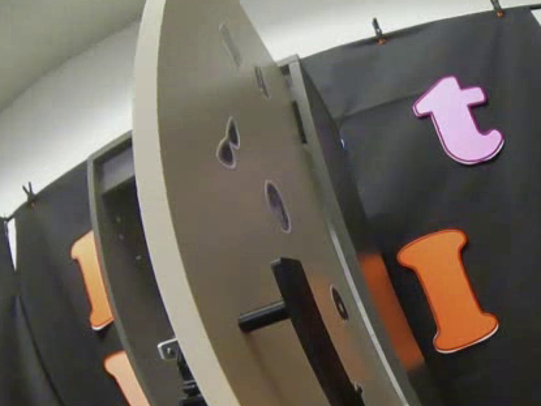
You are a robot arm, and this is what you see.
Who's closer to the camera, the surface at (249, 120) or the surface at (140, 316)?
The nearer one is the surface at (249, 120).
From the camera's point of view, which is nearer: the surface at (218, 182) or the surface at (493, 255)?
The surface at (218, 182) is the nearer one.
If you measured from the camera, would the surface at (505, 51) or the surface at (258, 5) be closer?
I'd say the surface at (505, 51).
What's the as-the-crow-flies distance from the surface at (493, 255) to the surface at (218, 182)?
I get 0.744 metres.
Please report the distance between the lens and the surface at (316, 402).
Roughly 0.200 metres from the viewpoint.
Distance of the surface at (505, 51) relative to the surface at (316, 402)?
1.082 metres or so.
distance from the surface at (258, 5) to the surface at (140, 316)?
It comes to 1.443 metres.
